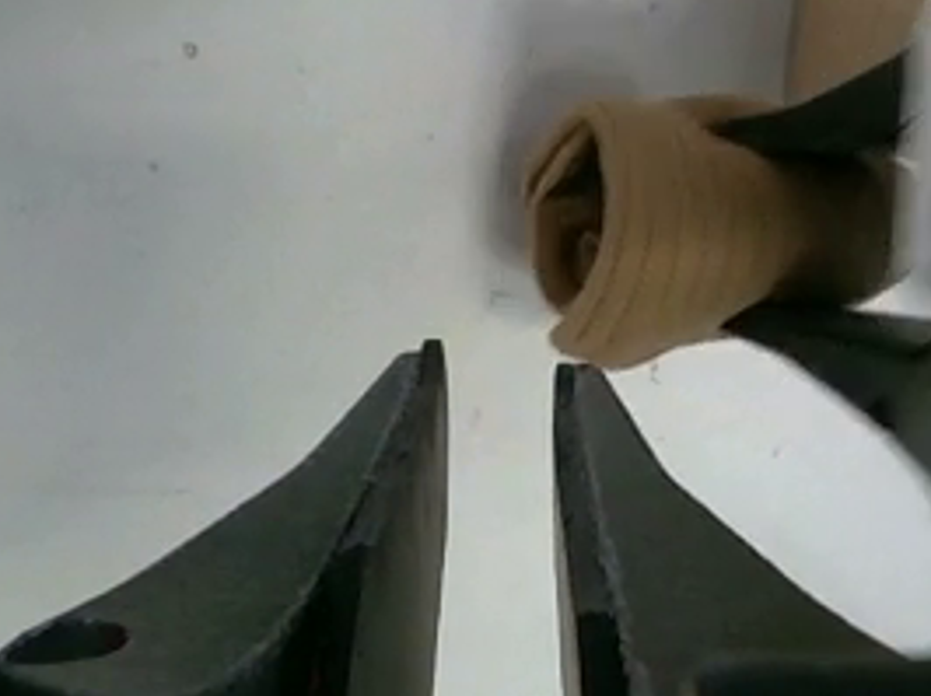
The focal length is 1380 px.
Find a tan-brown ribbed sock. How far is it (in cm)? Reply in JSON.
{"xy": [666, 229], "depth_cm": 27.0}
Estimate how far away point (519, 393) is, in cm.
34.4
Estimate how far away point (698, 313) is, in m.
0.283
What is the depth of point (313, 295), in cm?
29.1
